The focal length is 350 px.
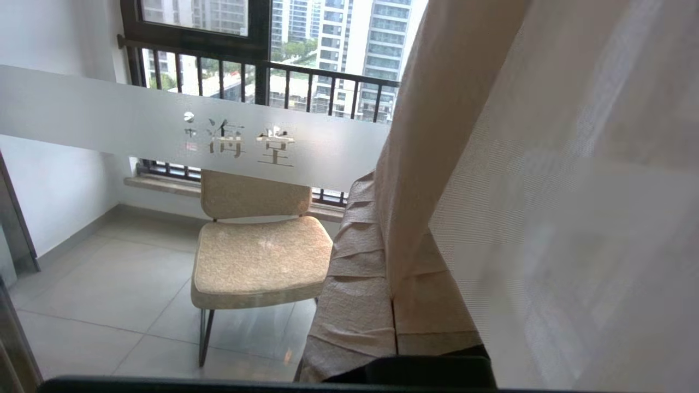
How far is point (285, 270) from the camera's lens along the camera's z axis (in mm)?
1362

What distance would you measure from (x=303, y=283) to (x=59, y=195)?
129.1 cm

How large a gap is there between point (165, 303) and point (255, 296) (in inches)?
24.40

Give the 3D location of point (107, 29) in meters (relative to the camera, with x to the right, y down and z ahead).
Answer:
(-1.180, -0.833, 1.680)

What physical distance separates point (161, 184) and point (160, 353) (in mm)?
927

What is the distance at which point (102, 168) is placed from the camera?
1872mm

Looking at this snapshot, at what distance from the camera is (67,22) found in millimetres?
1561

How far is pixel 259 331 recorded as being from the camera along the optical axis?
1.525 meters

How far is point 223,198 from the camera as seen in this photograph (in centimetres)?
151.3

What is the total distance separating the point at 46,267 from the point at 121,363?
0.710 metres

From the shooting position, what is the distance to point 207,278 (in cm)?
128.1

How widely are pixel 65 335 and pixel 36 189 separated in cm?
65.1

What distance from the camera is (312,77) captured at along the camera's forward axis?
5.816 feet

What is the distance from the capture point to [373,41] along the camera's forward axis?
5.489 ft

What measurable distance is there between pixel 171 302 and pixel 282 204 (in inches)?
26.55

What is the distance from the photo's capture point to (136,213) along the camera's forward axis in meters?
2.107

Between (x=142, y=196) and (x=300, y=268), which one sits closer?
(x=300, y=268)

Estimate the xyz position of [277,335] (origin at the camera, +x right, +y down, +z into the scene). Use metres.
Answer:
(-0.327, 0.568, 1.514)

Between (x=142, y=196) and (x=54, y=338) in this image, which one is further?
(x=142, y=196)

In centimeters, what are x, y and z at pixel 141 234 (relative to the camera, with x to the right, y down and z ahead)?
(-117.8, 17.9, 196.2)
